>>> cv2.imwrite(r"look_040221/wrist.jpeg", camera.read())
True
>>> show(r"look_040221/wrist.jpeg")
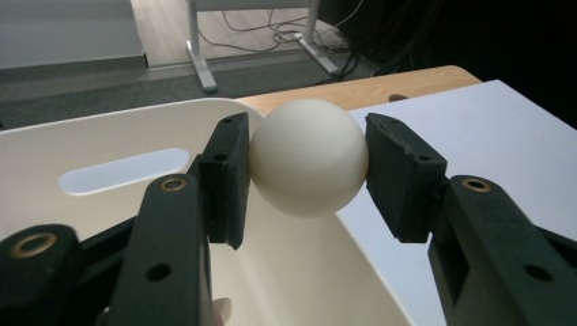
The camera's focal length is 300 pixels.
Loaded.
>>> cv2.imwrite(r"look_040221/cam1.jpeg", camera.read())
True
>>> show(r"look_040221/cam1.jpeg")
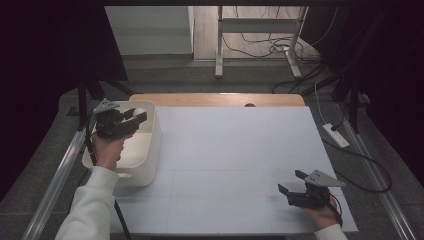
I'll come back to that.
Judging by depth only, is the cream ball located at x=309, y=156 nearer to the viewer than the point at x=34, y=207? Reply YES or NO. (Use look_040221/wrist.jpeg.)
YES.
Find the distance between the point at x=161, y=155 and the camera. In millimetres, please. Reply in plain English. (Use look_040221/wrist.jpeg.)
The point at x=161, y=155 sits about 343 millimetres away.
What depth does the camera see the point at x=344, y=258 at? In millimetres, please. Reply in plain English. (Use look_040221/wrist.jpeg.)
It's 149 millimetres away.
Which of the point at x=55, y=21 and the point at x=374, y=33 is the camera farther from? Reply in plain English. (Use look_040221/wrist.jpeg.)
Farther: the point at x=374, y=33
